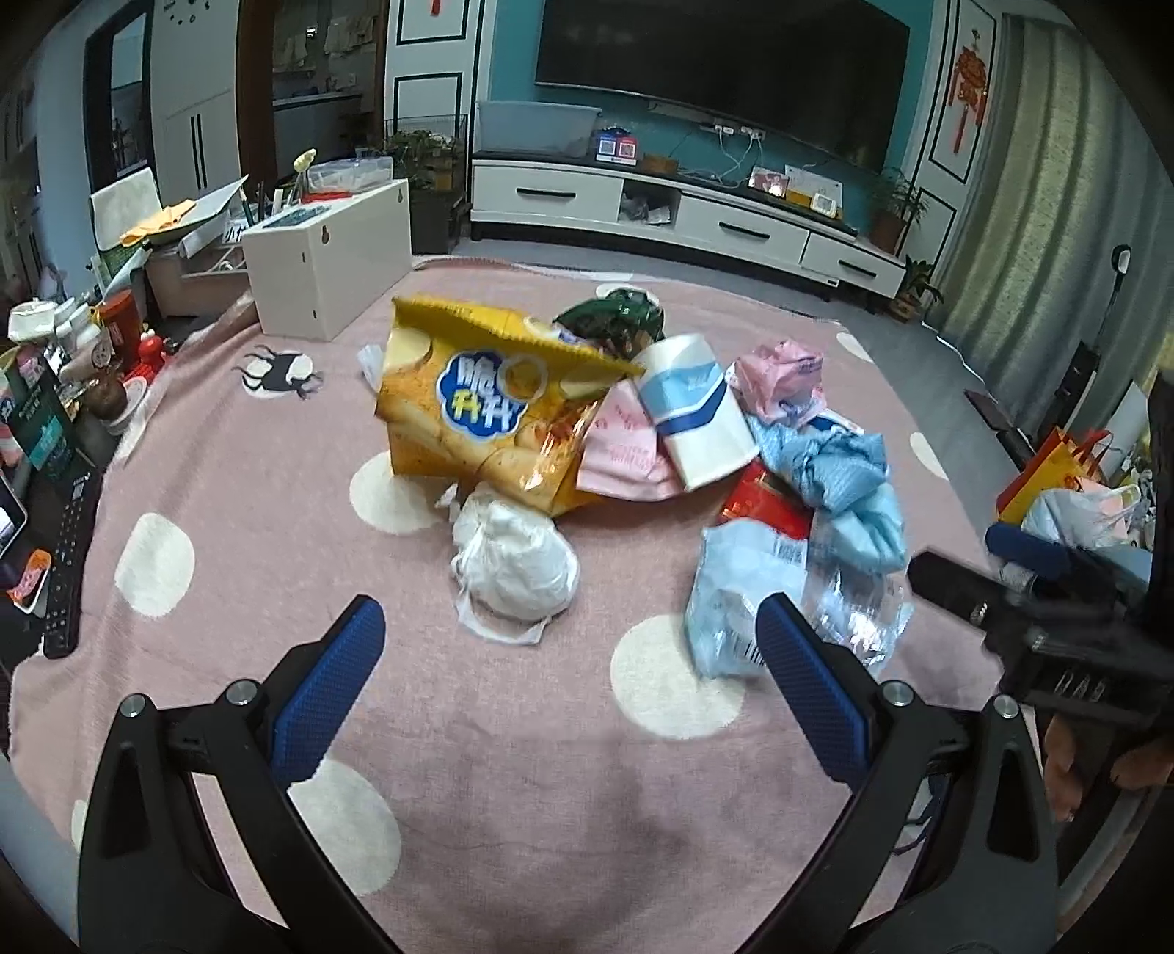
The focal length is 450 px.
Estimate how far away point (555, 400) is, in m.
0.205
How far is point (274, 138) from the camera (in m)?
1.615
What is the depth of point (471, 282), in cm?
46.3
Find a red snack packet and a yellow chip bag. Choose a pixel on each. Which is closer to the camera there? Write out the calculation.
Red snack packet: pixel (760, 498), depth ≈ 26.1 cm
Yellow chip bag: pixel (491, 395), depth ≈ 19.8 cm
Depths: 19.8 < 26.1
Closer: yellow chip bag
